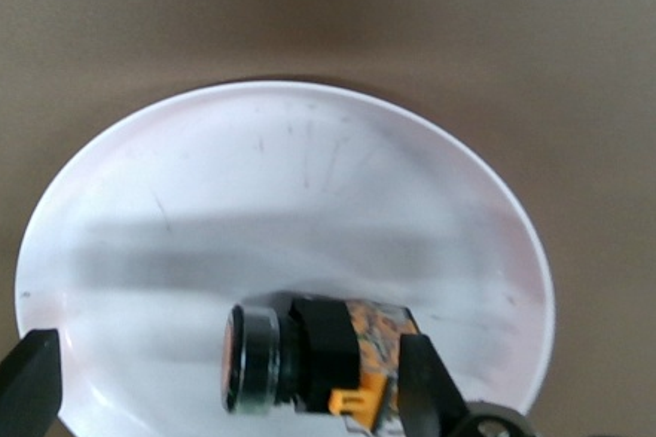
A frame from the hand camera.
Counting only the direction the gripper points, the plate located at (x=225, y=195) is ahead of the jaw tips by 4.1 centimeters.
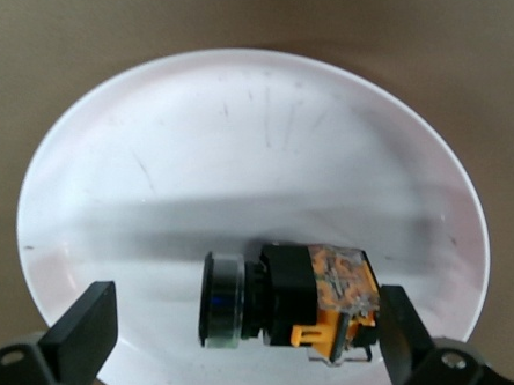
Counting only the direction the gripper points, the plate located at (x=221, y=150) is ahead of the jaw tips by 1.7 centimeters.
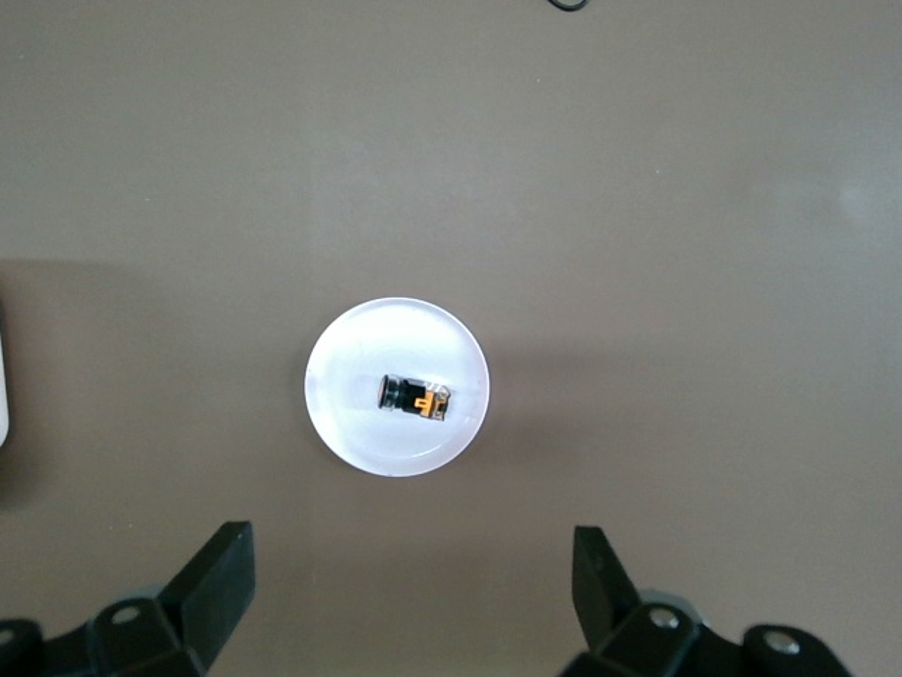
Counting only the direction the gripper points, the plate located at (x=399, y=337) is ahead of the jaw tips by 39.9 centimeters.
